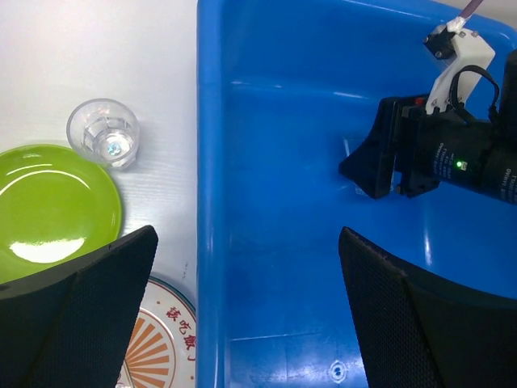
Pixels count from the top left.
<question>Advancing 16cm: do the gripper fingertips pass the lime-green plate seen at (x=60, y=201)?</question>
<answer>Yes</answer>
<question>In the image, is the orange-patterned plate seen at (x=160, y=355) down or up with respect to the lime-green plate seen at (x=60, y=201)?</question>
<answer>Down</answer>
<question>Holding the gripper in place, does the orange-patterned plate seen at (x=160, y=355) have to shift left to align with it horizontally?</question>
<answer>No</answer>
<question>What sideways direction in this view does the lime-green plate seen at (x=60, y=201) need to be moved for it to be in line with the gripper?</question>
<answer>Right</answer>
